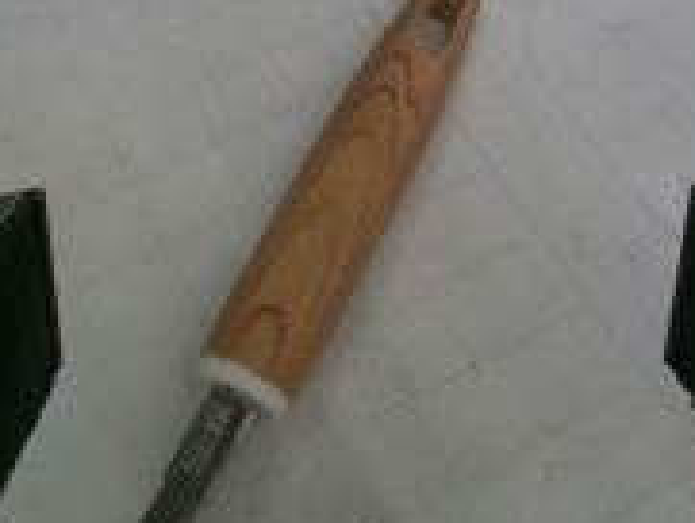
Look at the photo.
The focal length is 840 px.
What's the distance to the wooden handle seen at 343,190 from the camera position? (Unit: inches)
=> Its depth is about 6.9 inches.
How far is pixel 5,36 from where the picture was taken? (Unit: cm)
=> I'd estimate 21.8 centimetres.
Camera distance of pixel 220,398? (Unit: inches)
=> Approximately 6.2 inches.
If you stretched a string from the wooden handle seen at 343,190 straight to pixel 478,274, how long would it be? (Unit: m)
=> I'd say 0.036 metres.
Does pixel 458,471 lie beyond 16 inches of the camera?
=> No.
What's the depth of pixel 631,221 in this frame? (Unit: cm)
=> Maybe 19.3 centimetres.
